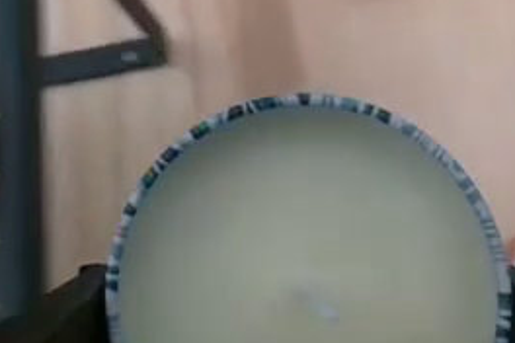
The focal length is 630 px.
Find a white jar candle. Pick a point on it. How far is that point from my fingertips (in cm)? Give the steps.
Where the fingertips would meet: pixel (309, 299), depth: about 11.0 cm
White jar candle: pixel (309, 287), depth: about 9.3 cm
Ahead = object depth - fingertip depth = 9.3 - 11.0 = -1.7 cm
Right of the fingertips: about -0.2 cm
Down from the fingertips: about -0.5 cm
Distance = sqrt(ahead^2 + right^2 + down^2) = sqrt((-1.7)^2 + (-0.2)^2 + (-0.5)^2) = 1.8 cm
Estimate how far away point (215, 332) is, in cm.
9.5
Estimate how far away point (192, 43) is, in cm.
30.5
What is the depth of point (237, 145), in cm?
9.5
